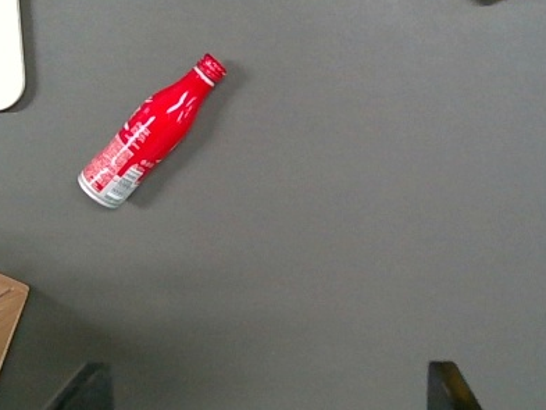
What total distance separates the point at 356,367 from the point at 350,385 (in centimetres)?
2.3

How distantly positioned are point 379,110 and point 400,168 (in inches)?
2.65

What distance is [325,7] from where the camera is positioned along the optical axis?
0.554 meters

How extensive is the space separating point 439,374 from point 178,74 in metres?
0.502

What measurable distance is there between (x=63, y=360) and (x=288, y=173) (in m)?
0.342

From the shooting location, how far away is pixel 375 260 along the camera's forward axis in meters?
0.597

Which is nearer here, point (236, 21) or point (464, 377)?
point (236, 21)

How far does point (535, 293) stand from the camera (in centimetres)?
59.4

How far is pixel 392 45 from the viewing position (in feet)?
1.824

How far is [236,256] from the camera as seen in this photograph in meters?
0.604

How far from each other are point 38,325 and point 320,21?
46.7 centimetres

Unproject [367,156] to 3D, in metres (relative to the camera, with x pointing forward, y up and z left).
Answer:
(0.578, 0.053, -0.103)

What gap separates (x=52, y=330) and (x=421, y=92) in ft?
1.625

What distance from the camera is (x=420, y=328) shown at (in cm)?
60.8

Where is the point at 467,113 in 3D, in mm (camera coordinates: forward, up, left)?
(564, 99, -210)

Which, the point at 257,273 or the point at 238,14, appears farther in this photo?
the point at 257,273

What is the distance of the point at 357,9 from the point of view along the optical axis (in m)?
0.552

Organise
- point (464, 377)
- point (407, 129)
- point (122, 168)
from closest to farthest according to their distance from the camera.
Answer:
1. point (122, 168)
2. point (407, 129)
3. point (464, 377)

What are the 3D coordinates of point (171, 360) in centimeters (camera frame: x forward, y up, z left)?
(62.9, -18.0, 11.6)

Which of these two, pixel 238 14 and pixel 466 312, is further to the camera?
pixel 466 312

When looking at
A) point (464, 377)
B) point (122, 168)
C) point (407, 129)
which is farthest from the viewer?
point (464, 377)

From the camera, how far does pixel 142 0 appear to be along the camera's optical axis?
1.848 ft

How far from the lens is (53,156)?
597 mm
